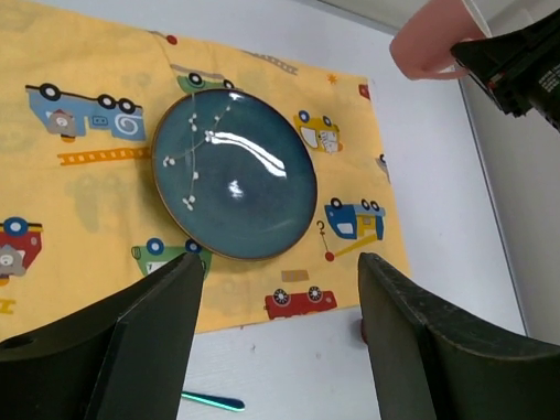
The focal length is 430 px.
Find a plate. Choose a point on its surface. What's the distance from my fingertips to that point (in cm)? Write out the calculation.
Where the fingertips would meet: at (277, 260), depth ≈ 14.9 cm
Plate: at (233, 168), depth ≈ 52.3 cm
Forward = object depth - fingertip depth = 52.3 - 14.9 = 37.4 cm
Right of the fingertips ≈ -6.8 cm
Down from the fingertips ≈ -7.1 cm
Distance = sqrt(forward^2 + right^2 + down^2) = sqrt(37.4^2 + (-6.8)^2 + (-7.1)^2) = 38.7 cm
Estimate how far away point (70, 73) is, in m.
0.45
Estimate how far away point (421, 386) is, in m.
0.07
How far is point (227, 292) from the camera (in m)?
0.48
